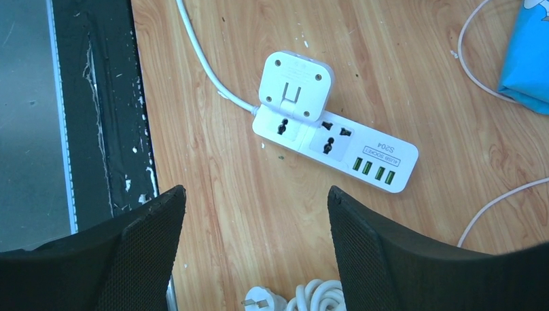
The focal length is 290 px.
Input: I'd like to know which is nearer the camera: the white adapter seen at 297,84 or the spot at 202,303.
Output: The white adapter seen at 297,84 is closer to the camera.
Input: what is distance of the spot at 3,52 to the camera
Use centimeters. A rough figure will do.
Output: Looks like 42 centimetres.
Input: What's the straight distance from the spot at 202,303 over to the white adapter seen at 297,84 in centimeters? A rough figure will do.
Output: About 26 centimetres.
Input: Can you tell how far the spot at 493,208 is from the camera in centimeters? A rough figure will do.
Output: Somewhere near 28 centimetres.
Input: Give me the depth of the spot at 73,248. Use centimeters. A rough figure will do.
Output: I'd estimate 7 centimetres.
Input: Compare the depth of the spot at 313,133 and the spot at 26,225. Which is farther?
Output: The spot at 26,225, by depth.
Input: The spot at 281,117 — depth in centimeters? A rough figure will do.
Output: Its depth is about 30 centimetres.
